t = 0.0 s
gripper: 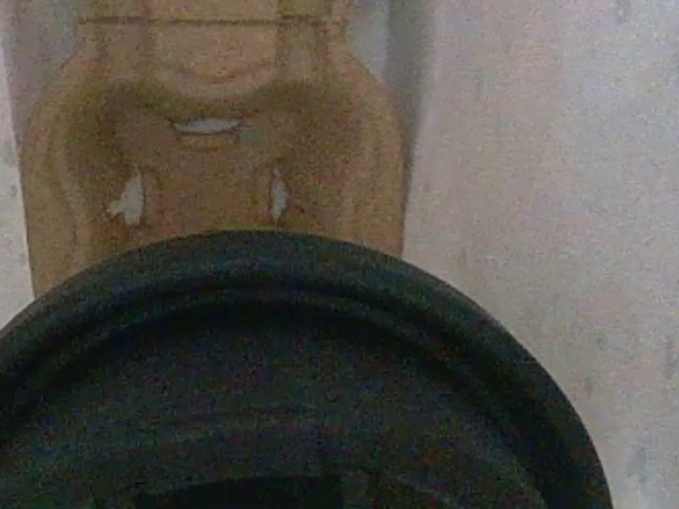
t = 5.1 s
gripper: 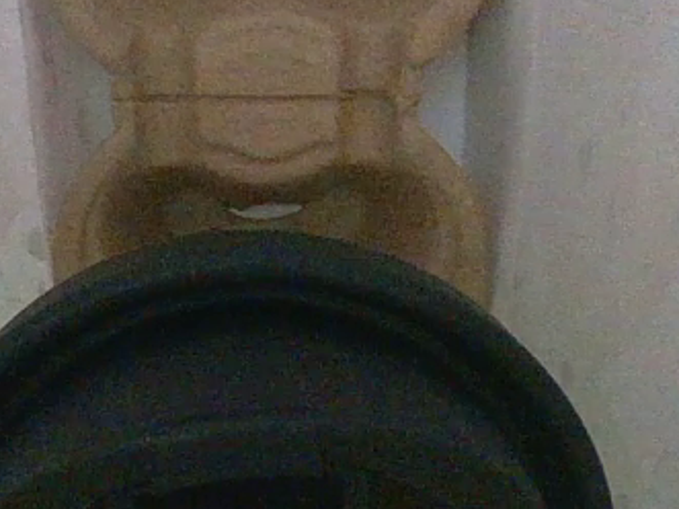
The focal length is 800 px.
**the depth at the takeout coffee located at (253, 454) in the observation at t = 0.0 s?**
7.0cm.

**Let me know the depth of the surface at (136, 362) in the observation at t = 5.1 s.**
8.0cm.

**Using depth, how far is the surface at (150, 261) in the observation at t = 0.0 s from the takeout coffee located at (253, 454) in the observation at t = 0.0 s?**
2.5cm.

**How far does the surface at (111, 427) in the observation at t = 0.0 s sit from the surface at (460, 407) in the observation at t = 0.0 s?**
3.6cm.

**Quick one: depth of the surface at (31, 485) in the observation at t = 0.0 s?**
6.8cm.

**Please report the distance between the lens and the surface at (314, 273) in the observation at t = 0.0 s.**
8.5cm.

